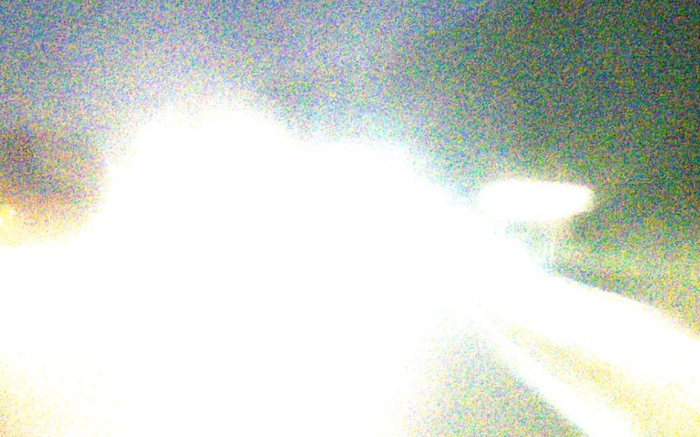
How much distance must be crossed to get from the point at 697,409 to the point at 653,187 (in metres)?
17.6

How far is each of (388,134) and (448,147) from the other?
1.56 m

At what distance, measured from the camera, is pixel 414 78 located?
33.4 metres

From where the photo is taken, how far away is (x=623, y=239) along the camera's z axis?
1159 inches

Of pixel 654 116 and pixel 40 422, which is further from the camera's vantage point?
pixel 654 116

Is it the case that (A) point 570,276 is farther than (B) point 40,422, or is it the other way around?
(A) point 570,276

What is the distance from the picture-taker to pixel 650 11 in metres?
32.4

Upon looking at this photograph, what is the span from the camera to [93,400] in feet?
39.4

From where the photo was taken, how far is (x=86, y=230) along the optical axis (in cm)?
3210

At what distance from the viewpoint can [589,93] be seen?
108 feet

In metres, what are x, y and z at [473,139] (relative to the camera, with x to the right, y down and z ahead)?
(3.11, -1.90, 33.39)

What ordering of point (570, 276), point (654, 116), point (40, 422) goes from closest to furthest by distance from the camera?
point (40, 422) < point (570, 276) < point (654, 116)

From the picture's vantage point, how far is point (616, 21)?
32602 mm

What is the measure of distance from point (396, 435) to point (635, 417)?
220 centimetres

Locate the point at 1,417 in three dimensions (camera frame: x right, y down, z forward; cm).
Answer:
(-275, 150, 1075)

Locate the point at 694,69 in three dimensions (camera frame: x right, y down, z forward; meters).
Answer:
(7.98, -3.30, 30.58)

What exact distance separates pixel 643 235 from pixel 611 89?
5.48m

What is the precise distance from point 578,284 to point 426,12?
8713mm

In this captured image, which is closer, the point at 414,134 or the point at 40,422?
the point at 40,422

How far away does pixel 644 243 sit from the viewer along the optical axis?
26.8 m

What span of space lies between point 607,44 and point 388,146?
5982 millimetres

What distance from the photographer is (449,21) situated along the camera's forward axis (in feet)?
109

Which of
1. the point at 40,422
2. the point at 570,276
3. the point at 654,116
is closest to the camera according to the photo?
the point at 40,422
